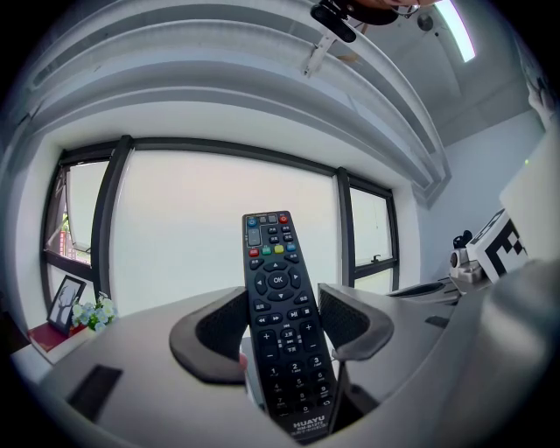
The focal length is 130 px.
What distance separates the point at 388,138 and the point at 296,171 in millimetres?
921

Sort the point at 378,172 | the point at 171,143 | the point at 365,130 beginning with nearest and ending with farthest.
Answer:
the point at 171,143 < the point at 365,130 < the point at 378,172

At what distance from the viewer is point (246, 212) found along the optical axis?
0.786 m

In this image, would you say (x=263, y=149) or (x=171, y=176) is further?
(x=263, y=149)

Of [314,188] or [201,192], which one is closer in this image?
[201,192]

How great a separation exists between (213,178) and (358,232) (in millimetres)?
1230

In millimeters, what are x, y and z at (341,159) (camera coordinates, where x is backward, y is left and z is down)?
(-924, -470, -498)

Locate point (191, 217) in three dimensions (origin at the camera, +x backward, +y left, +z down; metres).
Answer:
(-0.666, 0.513, -0.033)

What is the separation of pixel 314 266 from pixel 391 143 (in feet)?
4.355

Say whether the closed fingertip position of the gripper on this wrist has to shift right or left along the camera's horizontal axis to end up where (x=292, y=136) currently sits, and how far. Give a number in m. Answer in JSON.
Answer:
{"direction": "right", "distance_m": 0.059}

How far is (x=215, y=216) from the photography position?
71.8cm

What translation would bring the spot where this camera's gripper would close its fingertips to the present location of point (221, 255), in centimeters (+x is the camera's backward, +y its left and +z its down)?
(-58.6, 34.4, 13.1)

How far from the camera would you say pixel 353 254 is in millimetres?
931

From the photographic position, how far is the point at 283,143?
2.574ft

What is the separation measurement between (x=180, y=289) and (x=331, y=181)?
132.8cm

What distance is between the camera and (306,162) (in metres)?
0.952

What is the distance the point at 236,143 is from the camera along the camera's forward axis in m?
0.769

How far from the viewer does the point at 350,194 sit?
3.394 ft

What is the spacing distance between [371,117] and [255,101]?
0.818 metres

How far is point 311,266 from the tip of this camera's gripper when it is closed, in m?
0.840

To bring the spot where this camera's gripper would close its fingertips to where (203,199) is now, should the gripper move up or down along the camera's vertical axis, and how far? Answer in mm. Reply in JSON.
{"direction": "up", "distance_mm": 191}

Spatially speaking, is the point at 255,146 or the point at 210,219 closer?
the point at 210,219

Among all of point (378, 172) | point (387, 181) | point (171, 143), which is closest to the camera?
point (171, 143)

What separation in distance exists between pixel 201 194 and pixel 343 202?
3.321ft

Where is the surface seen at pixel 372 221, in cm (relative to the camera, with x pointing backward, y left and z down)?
(-120.4, -93.2, -1.5)

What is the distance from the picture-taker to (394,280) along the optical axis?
1238 millimetres

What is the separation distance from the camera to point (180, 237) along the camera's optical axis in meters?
0.628
